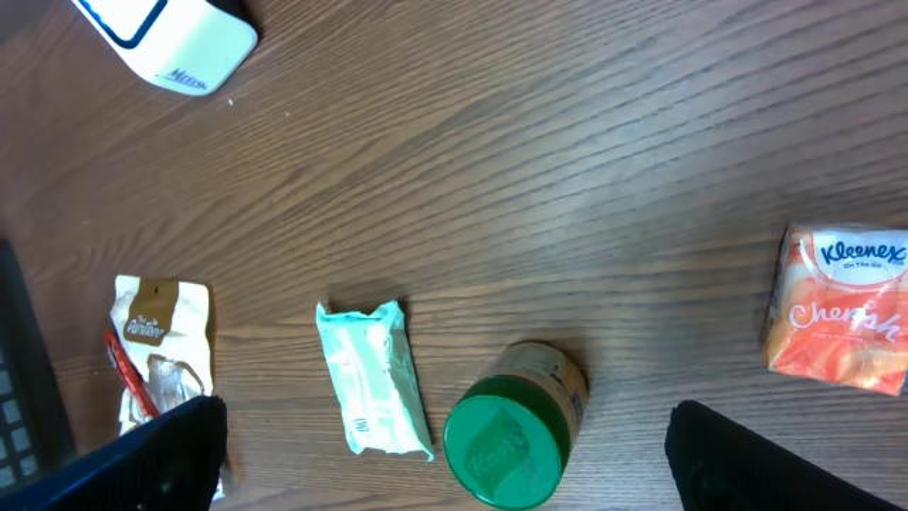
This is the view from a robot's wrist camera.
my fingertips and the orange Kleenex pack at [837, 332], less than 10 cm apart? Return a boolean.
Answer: false
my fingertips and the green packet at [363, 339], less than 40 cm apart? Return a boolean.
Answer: true
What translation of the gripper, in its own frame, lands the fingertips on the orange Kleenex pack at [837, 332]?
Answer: 18.1 cm right; 5.1 cm down; 10.8 cm forward
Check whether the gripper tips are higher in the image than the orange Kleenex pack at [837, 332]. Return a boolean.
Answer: false
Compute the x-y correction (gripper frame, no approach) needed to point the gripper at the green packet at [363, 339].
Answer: 6.4 cm left; 12.4 cm down
